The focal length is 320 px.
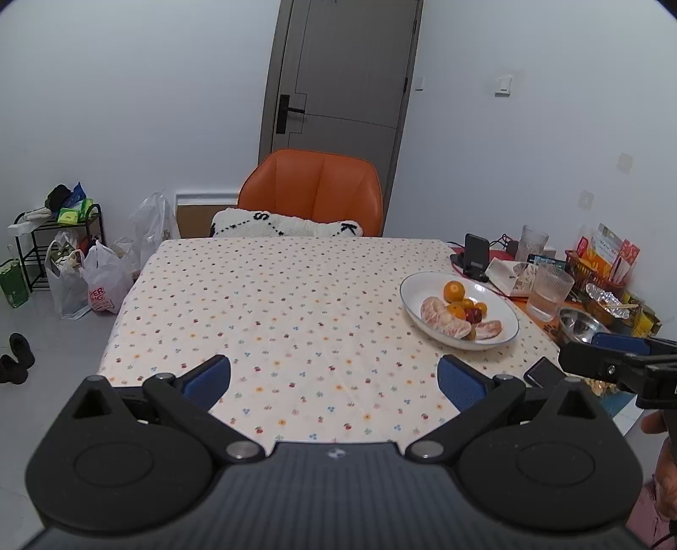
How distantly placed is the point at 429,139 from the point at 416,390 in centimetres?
160.6

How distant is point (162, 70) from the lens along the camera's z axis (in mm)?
1242

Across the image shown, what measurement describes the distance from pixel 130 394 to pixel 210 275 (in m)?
0.462

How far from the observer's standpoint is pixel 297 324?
0.433 metres

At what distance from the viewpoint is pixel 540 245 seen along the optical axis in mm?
667

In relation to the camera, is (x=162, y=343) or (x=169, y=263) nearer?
(x=162, y=343)

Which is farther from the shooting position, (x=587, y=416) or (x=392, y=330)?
(x=392, y=330)

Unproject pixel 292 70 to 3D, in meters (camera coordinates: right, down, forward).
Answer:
(-0.247, -1.198, 1.472)

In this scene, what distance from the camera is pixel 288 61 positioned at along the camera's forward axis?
143.7 centimetres

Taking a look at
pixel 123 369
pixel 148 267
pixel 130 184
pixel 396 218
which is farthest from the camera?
pixel 396 218

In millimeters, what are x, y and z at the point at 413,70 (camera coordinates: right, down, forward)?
(489, -1358, 1638)

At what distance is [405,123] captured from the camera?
5.913 ft

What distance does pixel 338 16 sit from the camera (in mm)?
1353

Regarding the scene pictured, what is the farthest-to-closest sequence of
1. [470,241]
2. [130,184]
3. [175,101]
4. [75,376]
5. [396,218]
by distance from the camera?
[396,218] → [130,184] → [175,101] → [75,376] → [470,241]

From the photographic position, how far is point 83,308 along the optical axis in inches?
51.87

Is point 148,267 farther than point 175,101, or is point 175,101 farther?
point 175,101

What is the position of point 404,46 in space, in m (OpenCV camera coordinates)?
(0.429, -1.497, 1.546)

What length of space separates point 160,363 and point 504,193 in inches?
51.08

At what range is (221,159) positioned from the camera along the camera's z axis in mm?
1631

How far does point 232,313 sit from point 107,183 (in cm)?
170.0

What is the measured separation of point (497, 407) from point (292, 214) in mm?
1014

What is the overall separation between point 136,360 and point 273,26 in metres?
1.826

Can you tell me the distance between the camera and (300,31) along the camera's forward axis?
1.353 meters
